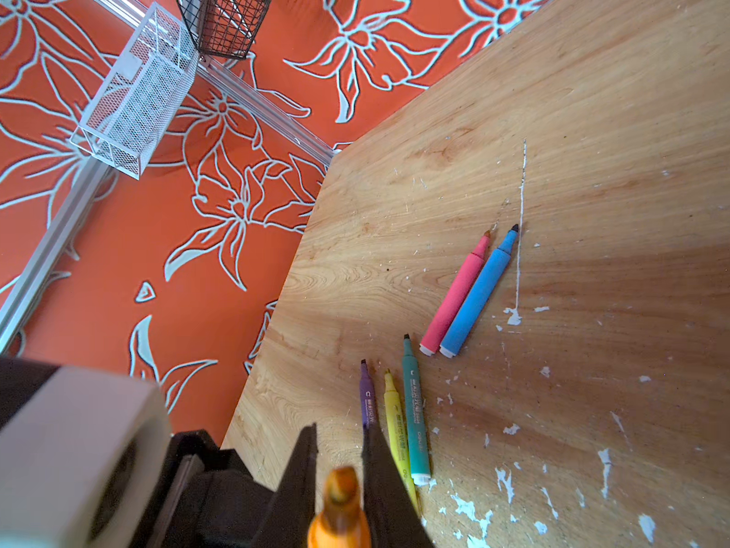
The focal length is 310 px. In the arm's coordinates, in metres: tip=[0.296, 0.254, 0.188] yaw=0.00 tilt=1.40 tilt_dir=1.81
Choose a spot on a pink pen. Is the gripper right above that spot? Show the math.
Pink pen: pixel (468, 272)
Where the gripper would land: (337, 440)
Offset right in the image ≈ -0.008 m (as if seen from straight overhead; perspective puts the point's pixel right of the landing spot)
Offset up in the image ≈ 0.168 m
Image right, in the arm's axes = (cos(yaw), sin(yaw)) = (cos(0.00), sin(0.00)) = (1.000, 0.000)
Image up, in the arm's axes = (-sin(yaw), cos(yaw)) = (0.000, 1.000)
Move = offset right * image right + offset up * image up = -0.008 * (1.000, 0.000) + 0.168 * (0.000, 1.000) = (-0.008, 0.168) m
New position = tip + move = (0.296, 0.254) + (-0.008, 0.168) = (0.288, 0.422) m
Length of the move = sqrt((-0.008)^2 + 0.168^2) = 0.168 m
Lined up (within 0.02 m)? 0.168 >= 0.02, so no
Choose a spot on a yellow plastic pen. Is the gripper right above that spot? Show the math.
Yellow plastic pen: pixel (395, 412)
Where the gripper would land: (337, 440)
Offset right in the image ≈ -0.124 m (as if seen from straight overhead; perspective puts the point's pixel right of the landing spot)
Offset up in the image ≈ 0.088 m
Image right, in the arm's axes = (cos(yaw), sin(yaw)) = (cos(0.00), sin(0.00)) = (1.000, 0.000)
Image up, in the arm's axes = (-sin(yaw), cos(yaw)) = (0.000, 1.000)
Move = offset right * image right + offset up * image up = -0.124 * (1.000, 0.000) + 0.088 * (0.000, 1.000) = (-0.124, 0.088) m
New position = tip + move = (0.296, 0.254) + (-0.124, 0.088) = (0.172, 0.342) m
Length of the move = sqrt((-0.124)^2 + 0.088^2) = 0.152 m
Lined up (within 0.02 m)? 0.152 >= 0.02, so no
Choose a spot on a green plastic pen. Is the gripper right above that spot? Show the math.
Green plastic pen: pixel (419, 463)
Where the gripper would land: (337, 440)
Offset right in the image ≈ -0.104 m (as if seen from straight overhead; perspective puts the point's pixel right of the landing spot)
Offset up in the image ≈ 0.043 m (as if seen from straight overhead; perspective puts the point's pixel below the landing spot)
Image right, in the arm's axes = (cos(yaw), sin(yaw)) = (cos(0.00), sin(0.00)) = (1.000, 0.000)
Image up, in the arm's axes = (-sin(yaw), cos(yaw)) = (0.000, 1.000)
Move = offset right * image right + offset up * image up = -0.104 * (1.000, 0.000) + 0.043 * (0.000, 1.000) = (-0.104, 0.043) m
New position = tip + move = (0.296, 0.254) + (-0.104, 0.043) = (0.192, 0.297) m
Length of the move = sqrt((-0.104)^2 + 0.043^2) = 0.113 m
Lined up (within 0.02 m)? 0.113 >= 0.02, so no
